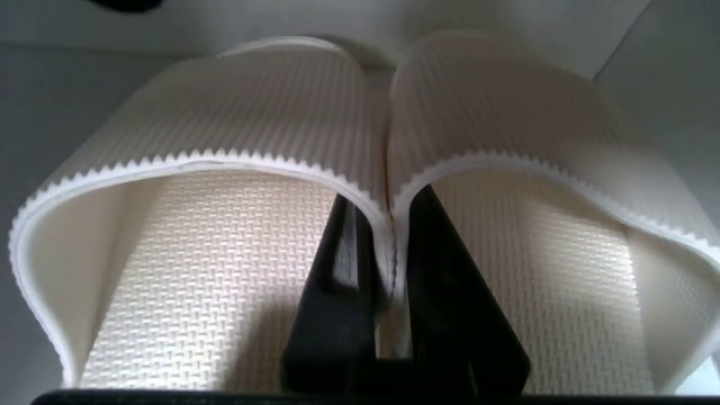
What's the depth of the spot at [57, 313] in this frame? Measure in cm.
9.8 cm
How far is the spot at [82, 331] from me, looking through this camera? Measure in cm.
10.5 cm
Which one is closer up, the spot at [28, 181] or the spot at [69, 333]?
the spot at [69, 333]
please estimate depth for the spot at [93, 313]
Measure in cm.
11.0 cm
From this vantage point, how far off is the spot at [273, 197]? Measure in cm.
12.6 cm
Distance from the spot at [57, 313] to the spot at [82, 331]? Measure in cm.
1.1 cm
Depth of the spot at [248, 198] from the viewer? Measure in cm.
12.5 cm
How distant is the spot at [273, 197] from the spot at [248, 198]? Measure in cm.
0.9 cm
